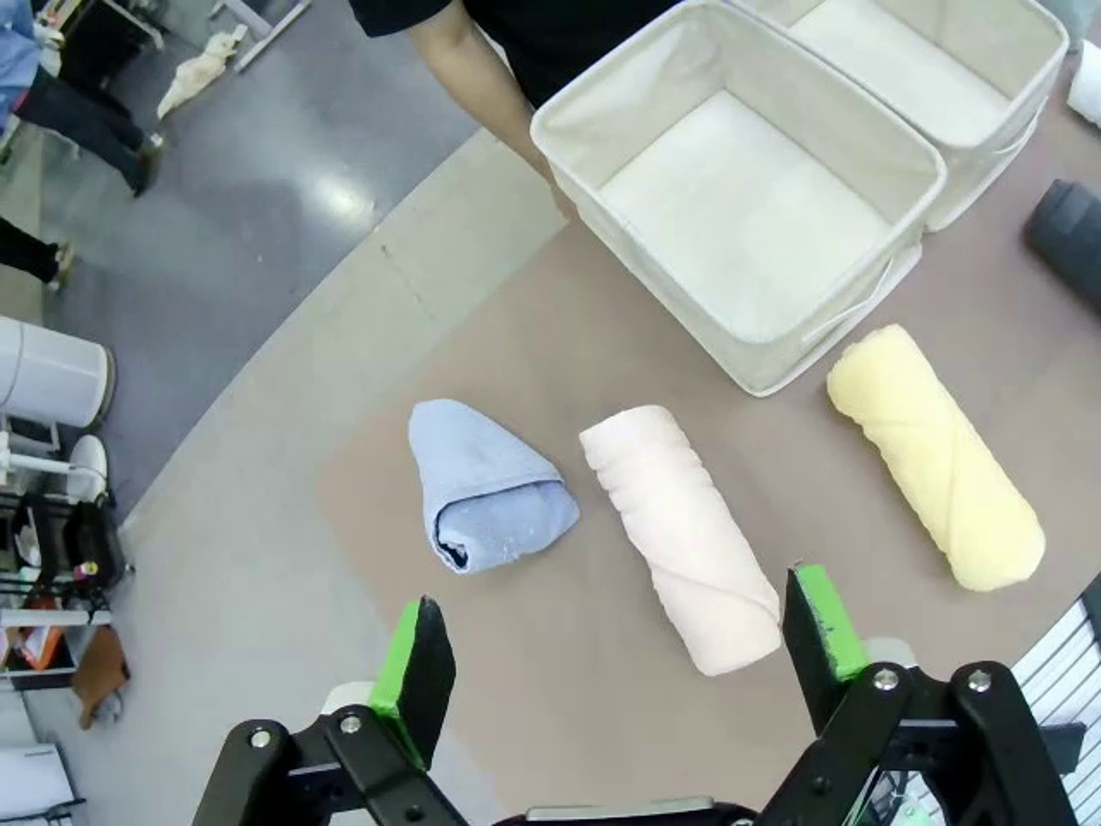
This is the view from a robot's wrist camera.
Question: Nudging the pink roll so it sits nearer the image's vertical centre line means moving it which way, left or right?
Answer: Left

Question: Which half of the picture (left or right) would you mask so that the pink roll stays visible?
Answer: Left

